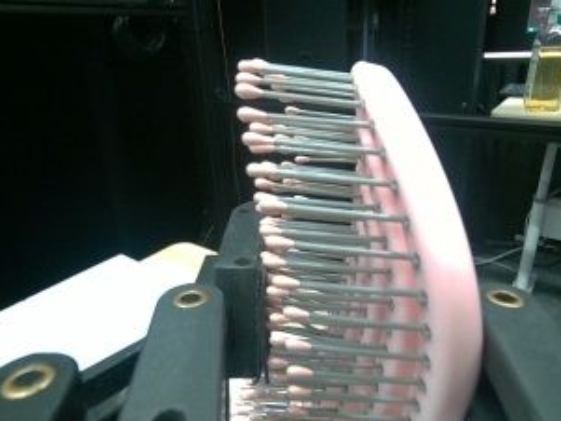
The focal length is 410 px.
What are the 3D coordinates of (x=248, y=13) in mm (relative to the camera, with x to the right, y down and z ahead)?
(-97, -607, 1243)

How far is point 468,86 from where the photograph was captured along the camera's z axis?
131.3 cm

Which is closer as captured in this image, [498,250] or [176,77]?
[176,77]

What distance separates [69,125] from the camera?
1.101 metres

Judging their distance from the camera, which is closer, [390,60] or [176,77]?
[176,77]

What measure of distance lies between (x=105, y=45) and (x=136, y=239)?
23.49 inches

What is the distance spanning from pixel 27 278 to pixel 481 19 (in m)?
1.534

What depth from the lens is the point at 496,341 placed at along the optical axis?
0.062 meters

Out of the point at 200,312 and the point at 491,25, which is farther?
the point at 491,25

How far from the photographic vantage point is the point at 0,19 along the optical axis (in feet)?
3.027

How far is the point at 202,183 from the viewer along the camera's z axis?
1.428 meters

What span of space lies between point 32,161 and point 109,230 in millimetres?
304

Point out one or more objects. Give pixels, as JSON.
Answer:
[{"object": "brush", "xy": [379, 263]}]

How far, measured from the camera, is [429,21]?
4.713ft

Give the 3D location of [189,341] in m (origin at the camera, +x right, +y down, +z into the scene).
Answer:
(-0.014, 0.020, 0.062)

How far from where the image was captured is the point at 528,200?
1512mm

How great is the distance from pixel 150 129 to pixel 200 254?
821 mm

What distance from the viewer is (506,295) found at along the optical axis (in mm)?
72
